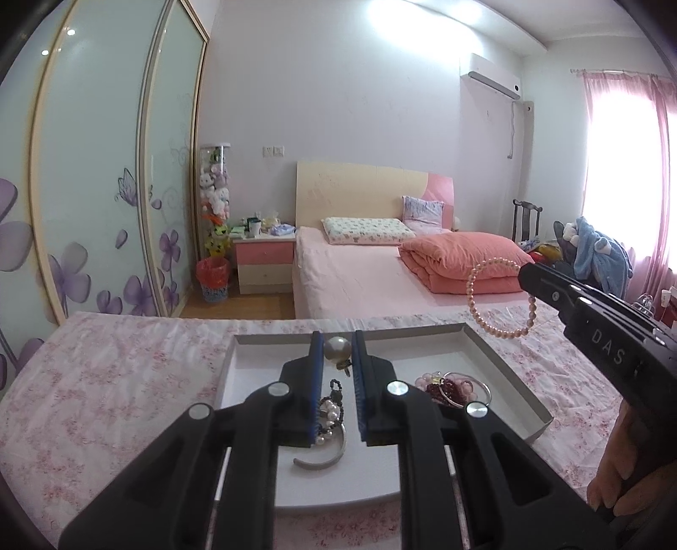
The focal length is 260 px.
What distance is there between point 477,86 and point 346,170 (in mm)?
1851

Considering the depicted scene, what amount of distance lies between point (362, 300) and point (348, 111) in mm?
1696

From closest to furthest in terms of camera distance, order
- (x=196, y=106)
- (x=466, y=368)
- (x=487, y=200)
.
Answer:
(x=466, y=368) < (x=196, y=106) < (x=487, y=200)

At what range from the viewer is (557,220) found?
77.94 inches

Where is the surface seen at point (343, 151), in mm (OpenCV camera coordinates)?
(50, -1054, 2031)

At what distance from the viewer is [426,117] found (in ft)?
6.62

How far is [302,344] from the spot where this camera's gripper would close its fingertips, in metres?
0.20

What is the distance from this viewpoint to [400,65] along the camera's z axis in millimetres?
1767

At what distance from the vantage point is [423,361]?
12.57 inches

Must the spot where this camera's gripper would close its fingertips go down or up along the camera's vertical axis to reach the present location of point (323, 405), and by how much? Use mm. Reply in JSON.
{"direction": "down", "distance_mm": 92}

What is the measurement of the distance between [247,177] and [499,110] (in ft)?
9.19

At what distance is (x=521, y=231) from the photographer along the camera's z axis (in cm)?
218.9

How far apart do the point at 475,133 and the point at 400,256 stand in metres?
1.79

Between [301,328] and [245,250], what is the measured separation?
160.9cm

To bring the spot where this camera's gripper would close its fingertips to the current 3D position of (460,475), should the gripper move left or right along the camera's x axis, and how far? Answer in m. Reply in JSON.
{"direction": "right", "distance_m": 0.036}

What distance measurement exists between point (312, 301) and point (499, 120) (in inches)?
112.64

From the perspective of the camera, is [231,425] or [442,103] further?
[442,103]

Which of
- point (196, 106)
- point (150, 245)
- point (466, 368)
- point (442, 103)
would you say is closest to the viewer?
point (466, 368)

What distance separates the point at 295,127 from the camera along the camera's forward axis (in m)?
1.88

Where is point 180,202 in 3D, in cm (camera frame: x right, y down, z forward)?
(-117.1, -55.0, 163.5)

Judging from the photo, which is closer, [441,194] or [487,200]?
[441,194]

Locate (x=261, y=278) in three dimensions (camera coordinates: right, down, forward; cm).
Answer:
(-58.6, 2.0, 194.4)

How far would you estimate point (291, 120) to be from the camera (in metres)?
1.84

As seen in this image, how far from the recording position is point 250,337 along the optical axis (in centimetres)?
30.0

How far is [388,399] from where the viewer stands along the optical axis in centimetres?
7.4

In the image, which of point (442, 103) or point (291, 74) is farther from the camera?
point (442, 103)

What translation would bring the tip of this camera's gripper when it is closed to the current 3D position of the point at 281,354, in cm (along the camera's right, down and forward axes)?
(-6.9, 6.2, 17.4)
